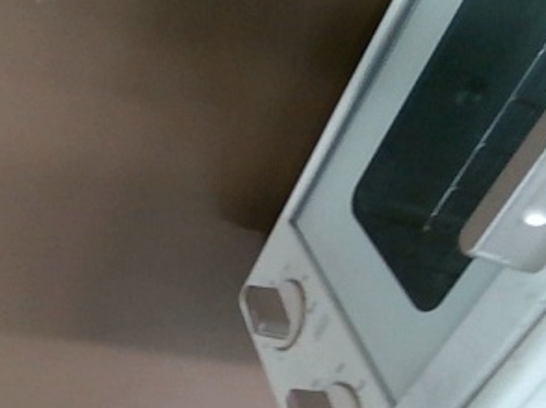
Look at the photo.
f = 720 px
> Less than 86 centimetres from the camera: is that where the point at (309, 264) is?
yes
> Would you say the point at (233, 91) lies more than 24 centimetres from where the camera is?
yes
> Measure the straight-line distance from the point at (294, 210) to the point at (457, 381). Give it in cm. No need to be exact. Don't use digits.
sixteen centimetres
